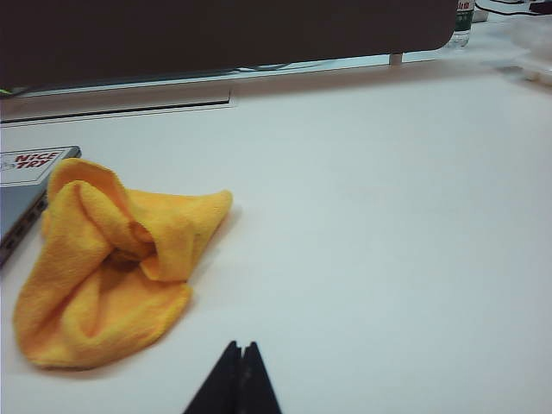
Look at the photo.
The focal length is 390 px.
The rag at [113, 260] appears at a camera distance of 31 cm.
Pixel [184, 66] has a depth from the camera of 72 cm.
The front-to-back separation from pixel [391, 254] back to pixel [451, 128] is 18 cm.
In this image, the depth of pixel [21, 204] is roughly 37 cm.
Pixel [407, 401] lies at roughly 22 cm from the camera.
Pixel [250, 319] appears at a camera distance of 27 cm.
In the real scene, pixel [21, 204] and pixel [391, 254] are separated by 34 cm, point to point.
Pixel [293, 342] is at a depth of 25 cm.
